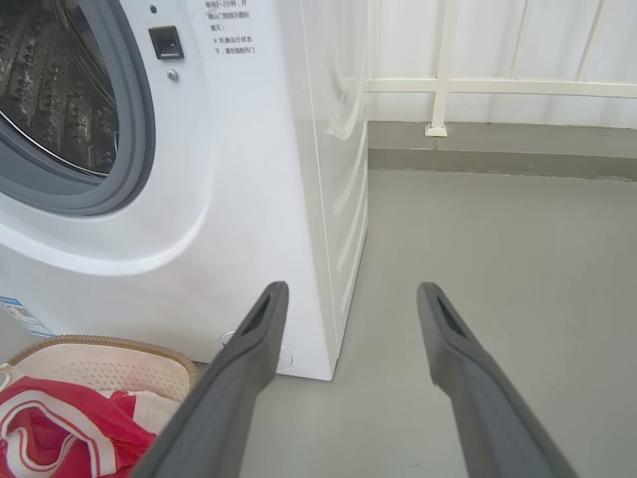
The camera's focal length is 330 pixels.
- Tell me how far into the scene the steel drum at (36, 87) sits, measured from the camera.
1. 1261 mm
2. 794 mm
3. 500 mm
4. 314 mm
- 3.
- Please determine whether point (353, 87) is closer to the camera than point (411, 288).
1. No
2. Yes
- 2.
- Between point (306, 324) and point (146, 331), which is nearer the lens?
1. point (306, 324)
2. point (146, 331)
- 1.
- At what distance from the camera does point (493, 210) appear?
1. 1217 mm
2. 797 mm
3. 522 mm
- 2.
- What distance separates point (149, 58) from the camera?
1. 418 mm
2. 249 mm
- 2.
- Point (168, 125) is how far from the camera?
1. 282 mm
2. 132 mm
3. 29 mm
4. 62 mm
- 1.
